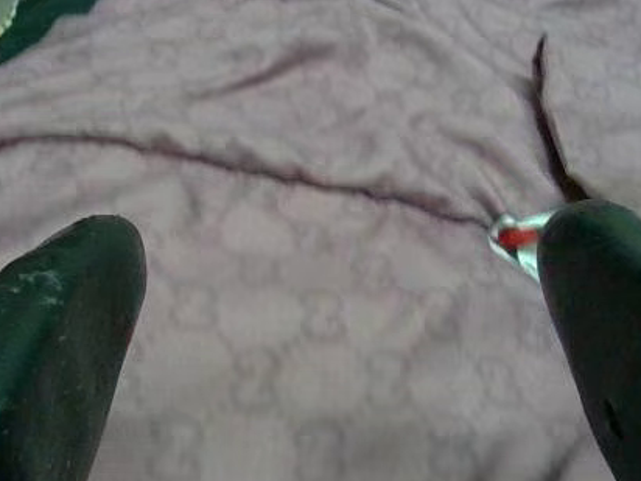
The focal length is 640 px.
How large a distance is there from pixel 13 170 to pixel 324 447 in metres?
0.128

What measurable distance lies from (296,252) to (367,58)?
121 mm

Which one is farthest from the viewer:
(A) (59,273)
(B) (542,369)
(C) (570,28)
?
(C) (570,28)

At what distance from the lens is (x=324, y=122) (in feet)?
0.780

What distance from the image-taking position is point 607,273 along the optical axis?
81mm

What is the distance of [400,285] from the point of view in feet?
0.634

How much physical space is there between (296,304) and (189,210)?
45mm

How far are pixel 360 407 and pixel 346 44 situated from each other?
0.569 feet

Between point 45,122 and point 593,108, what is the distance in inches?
8.65

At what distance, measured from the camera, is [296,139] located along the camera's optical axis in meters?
0.227

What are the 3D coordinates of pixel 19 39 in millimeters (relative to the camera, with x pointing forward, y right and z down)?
(263, -129, -86)

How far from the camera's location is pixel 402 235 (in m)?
0.208

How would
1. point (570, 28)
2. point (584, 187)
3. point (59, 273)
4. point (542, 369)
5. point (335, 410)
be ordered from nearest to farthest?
point (59, 273)
point (335, 410)
point (542, 369)
point (584, 187)
point (570, 28)

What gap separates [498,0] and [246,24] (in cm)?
16.2

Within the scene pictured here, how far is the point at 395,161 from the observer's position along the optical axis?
232 mm

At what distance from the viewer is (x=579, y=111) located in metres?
0.270

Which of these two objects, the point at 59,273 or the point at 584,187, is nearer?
the point at 59,273

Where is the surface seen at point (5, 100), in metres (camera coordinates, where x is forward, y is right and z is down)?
(0.222, -0.113, -0.050)

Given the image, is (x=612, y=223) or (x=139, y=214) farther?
(x=139, y=214)

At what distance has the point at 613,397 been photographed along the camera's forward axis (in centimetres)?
8.1

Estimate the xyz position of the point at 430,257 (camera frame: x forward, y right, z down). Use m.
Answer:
(0.205, 0.035, 0.005)

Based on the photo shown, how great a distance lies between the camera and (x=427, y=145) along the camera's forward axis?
0.796ft

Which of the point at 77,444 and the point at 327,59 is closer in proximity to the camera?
the point at 77,444
